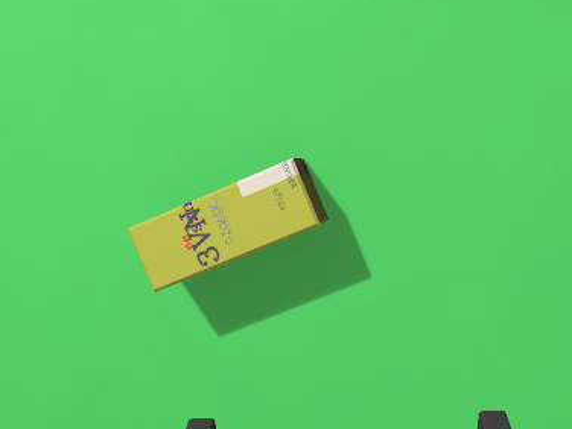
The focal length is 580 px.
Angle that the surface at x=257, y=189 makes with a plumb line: 90°
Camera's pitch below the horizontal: 78°
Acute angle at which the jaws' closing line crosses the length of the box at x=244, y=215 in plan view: 21°
